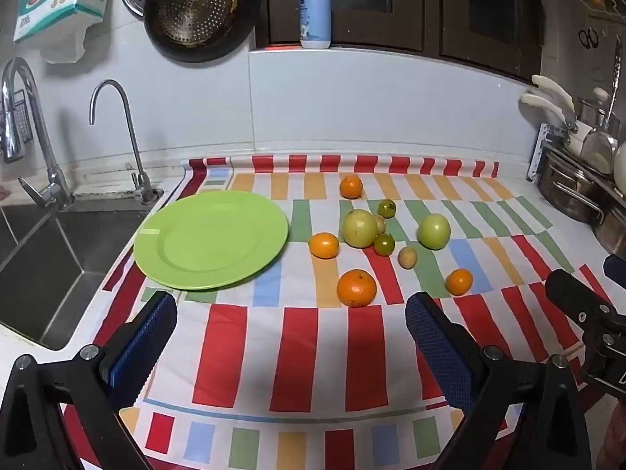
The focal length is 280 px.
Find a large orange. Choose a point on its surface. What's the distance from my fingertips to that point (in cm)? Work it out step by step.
Where the fingertips would meet: pixel (290, 287), depth ≈ 13.1 cm
Large orange: pixel (355, 286), depth ≈ 27.1 cm
Forward = object depth - fingertip depth = 27.1 - 13.1 = 14.0 cm
Right of the fingertips ≈ 6.6 cm
Down from the fingertips ≈ 3.8 cm
Total distance = sqrt(forward^2 + right^2 + down^2) = sqrt(14.0^2 + 6.6^2 + 3.8^2) = 15.9 cm
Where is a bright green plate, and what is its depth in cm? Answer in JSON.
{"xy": [212, 239], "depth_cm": 37.8}
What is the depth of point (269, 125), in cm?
53.5
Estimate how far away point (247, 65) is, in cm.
46.6
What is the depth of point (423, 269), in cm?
32.0
